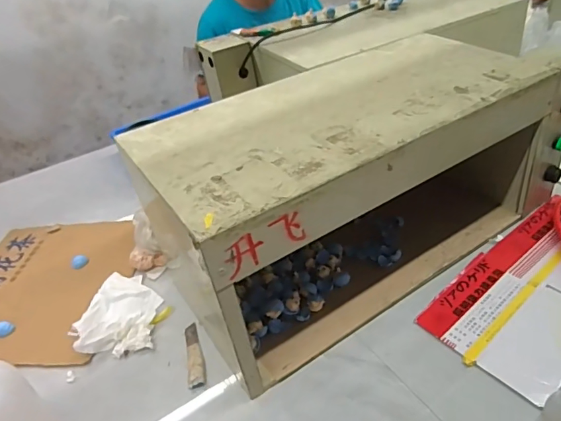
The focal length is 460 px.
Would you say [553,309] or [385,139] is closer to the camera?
[385,139]

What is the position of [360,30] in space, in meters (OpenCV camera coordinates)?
(0.156, -0.347, 0.880)

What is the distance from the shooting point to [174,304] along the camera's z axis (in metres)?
0.768

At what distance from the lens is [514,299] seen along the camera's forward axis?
0.653 meters

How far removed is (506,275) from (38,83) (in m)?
2.005

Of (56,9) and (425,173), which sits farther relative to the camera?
(56,9)

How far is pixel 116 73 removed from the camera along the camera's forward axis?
210.1 centimetres

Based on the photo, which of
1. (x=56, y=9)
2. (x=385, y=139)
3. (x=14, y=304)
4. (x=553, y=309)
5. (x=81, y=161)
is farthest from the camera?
(x=56, y=9)

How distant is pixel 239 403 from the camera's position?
60.9cm

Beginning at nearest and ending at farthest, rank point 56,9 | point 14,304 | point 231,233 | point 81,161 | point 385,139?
point 231,233 → point 385,139 → point 14,304 → point 81,161 → point 56,9

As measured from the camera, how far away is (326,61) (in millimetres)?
790

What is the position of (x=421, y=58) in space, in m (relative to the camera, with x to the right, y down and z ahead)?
(0.235, -0.253, 0.747)

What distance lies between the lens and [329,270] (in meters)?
0.742

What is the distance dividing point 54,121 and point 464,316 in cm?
198.4

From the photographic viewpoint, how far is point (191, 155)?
58.5cm

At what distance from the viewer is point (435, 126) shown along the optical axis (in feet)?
1.841

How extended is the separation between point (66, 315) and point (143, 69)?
62.10 inches

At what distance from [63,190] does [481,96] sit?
3.176 feet

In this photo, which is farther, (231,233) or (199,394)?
(199,394)

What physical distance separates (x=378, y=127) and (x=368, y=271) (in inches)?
10.31

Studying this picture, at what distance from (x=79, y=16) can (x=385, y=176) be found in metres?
1.906

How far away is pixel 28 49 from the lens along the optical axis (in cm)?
206.2

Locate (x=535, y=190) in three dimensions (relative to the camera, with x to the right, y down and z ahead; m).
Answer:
(0.459, -0.036, 0.778)
